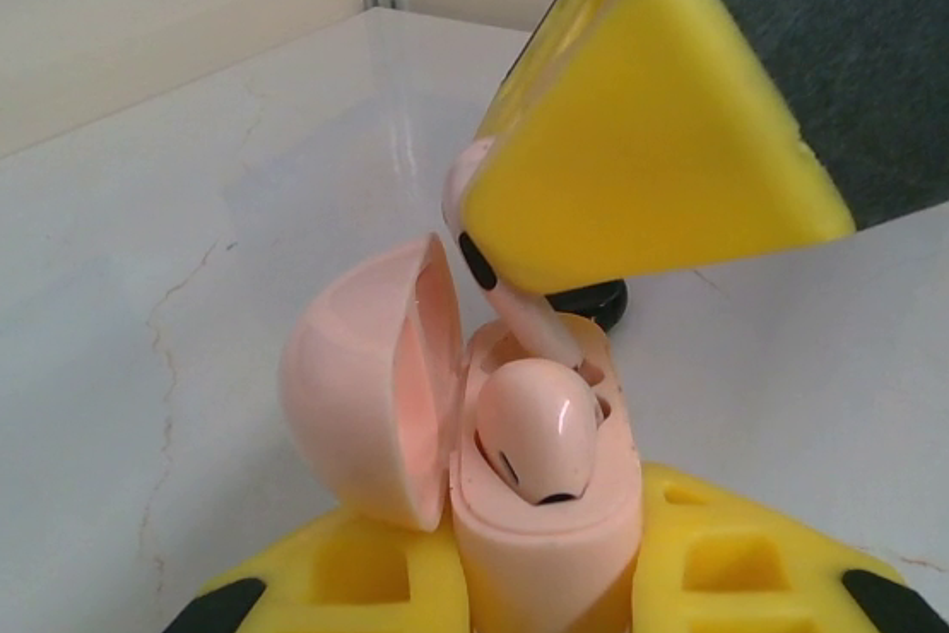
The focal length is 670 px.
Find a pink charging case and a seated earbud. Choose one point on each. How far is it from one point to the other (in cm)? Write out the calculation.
Pink charging case: pixel (380, 384), depth ≈ 6.1 cm
Seated earbud: pixel (539, 413), depth ≈ 6.7 cm
Difference in the image plane ≈ 1.5 cm
Depth difference = 6.7 − 6.1 = 0.6 cm
Straight-line distance = √(difference in the image plane² + depth difference²) = √(1.5² + 0.6²) = 1.6 cm
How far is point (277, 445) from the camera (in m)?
0.267
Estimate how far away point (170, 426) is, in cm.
27.4
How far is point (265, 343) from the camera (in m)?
0.314
